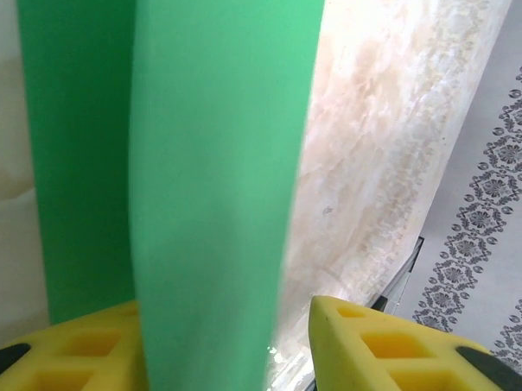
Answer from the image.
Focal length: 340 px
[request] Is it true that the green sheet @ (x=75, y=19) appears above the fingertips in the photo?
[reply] yes
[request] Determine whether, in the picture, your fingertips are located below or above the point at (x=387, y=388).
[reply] above
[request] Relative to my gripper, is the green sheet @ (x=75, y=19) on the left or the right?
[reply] left
